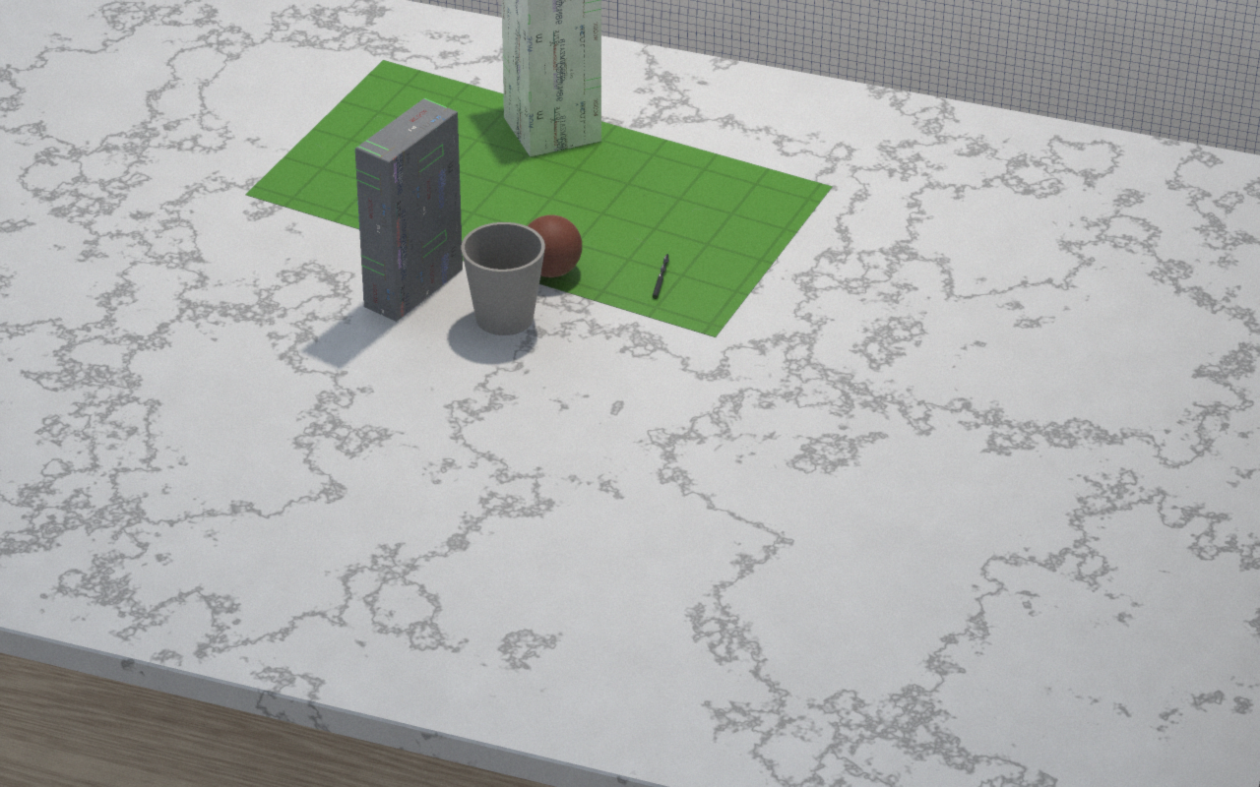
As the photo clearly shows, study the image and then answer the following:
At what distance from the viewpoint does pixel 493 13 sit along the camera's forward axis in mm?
3496

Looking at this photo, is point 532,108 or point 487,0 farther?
point 487,0

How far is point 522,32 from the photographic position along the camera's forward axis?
9.858 ft

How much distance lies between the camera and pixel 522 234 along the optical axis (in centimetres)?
285.5

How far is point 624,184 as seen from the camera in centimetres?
304.0

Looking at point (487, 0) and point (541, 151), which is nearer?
point (541, 151)

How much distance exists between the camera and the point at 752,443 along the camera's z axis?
2742 mm

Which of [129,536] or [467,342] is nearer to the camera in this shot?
[129,536]

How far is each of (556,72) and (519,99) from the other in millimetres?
57

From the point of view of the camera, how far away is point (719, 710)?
2488 millimetres

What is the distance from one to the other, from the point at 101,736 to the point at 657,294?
3.206 ft

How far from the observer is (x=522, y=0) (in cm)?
298.1

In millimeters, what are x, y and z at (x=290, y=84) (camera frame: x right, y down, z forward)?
(-335, -306, 3173)

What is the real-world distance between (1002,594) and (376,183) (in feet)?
2.145

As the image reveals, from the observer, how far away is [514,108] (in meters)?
3.086

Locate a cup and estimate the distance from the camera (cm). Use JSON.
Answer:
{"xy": [503, 275], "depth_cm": 280.3}

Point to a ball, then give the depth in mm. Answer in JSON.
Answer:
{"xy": [558, 244], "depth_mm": 2886}

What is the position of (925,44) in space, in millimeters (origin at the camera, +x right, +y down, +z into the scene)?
(308, -363, 3345)

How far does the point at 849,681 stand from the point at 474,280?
54.2cm
